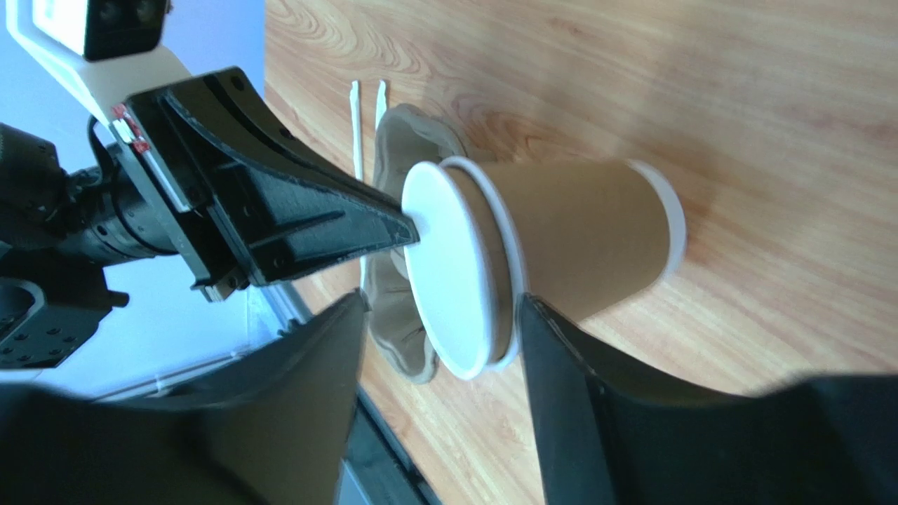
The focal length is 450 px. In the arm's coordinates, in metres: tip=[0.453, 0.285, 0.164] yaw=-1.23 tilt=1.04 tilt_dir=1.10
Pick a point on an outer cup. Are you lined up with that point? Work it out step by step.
Outer cup: at (584, 216)
Spot straight below the gripper: (471, 294)
Offset right in the image ≈ 0.013 m
Offset up in the image ≈ 0.024 m
Image right, in the arm's axes = (cos(yaw), sin(yaw)) = (cos(-1.23), sin(-1.23)) = (0.334, -0.942)
Image up, in the arm's axes = (-sin(yaw), cos(yaw)) = (0.942, 0.334)
Move = offset right · image right + offset up · image up = 0.013 · (0.334, -0.942) + 0.024 · (0.942, 0.334) = (0.027, -0.004) m
New position = tip + move = (0.453, 0.285) + (0.027, -0.004) = (0.480, 0.281) m
Length of the move = √(0.027² + (-0.004)²) = 0.027 m
Lined up (within 0.02 m)? 0.027 ≥ 0.02, so no
